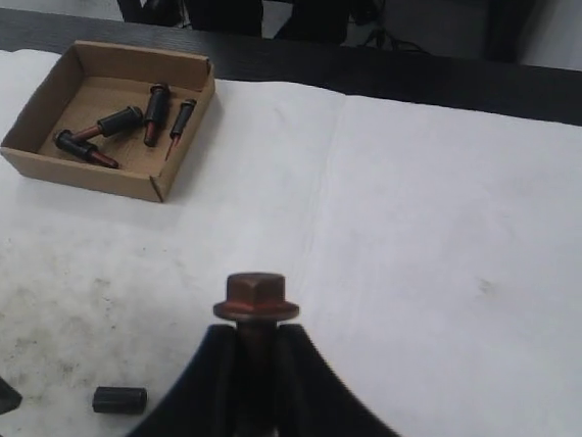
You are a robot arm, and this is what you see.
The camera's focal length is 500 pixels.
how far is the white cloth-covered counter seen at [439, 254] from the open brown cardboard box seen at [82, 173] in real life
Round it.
31cm.
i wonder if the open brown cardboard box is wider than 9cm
Yep.
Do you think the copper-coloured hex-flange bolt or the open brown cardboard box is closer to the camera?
The copper-coloured hex-flange bolt.
